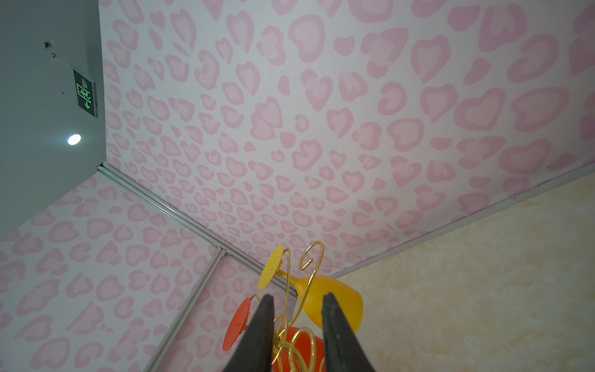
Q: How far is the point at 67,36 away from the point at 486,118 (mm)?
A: about 2469mm
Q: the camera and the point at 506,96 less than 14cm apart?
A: no
